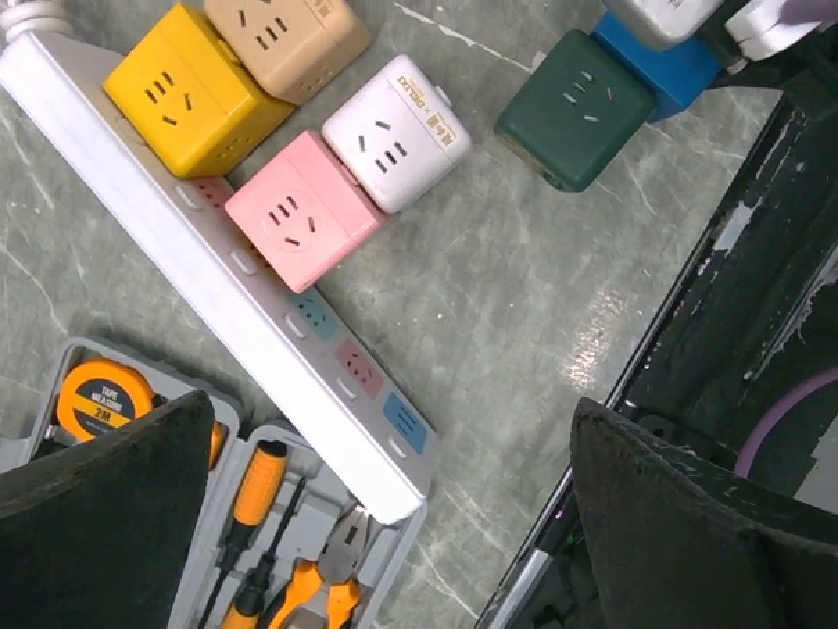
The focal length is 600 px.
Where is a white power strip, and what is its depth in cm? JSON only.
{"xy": [280, 329], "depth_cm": 29.7}
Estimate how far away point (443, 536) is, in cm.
40.4
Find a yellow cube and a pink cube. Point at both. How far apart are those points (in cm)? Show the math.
Yellow cube: at (203, 114), depth ≈ 29.1 cm
Pink cube: at (305, 214), depth ≈ 29.8 cm
Gap across the image ≈ 6.9 cm
Depth gap = 29.8 - 29.1 = 0.7 cm
Total distance = √(gap across the image² + depth gap²) = √(6.9² + 0.7²) = 6.9 cm
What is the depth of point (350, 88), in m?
0.35
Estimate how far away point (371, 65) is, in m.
0.34
